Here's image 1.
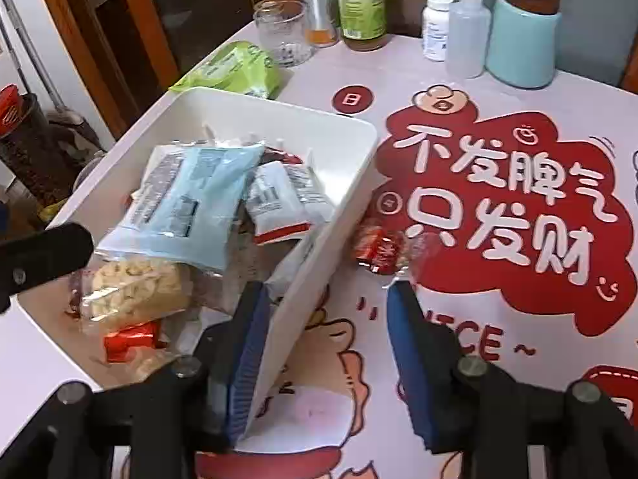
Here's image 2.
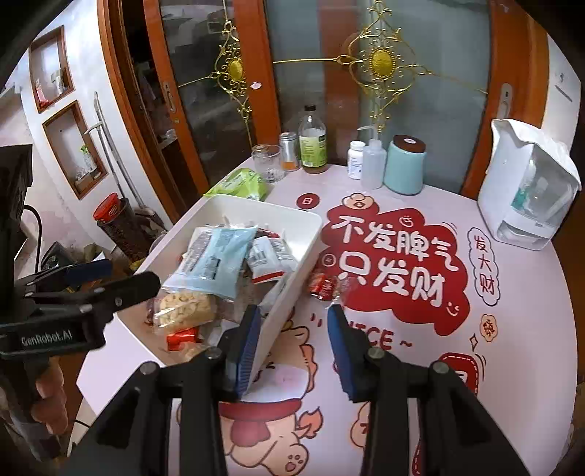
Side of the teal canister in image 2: right.
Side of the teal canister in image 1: right.
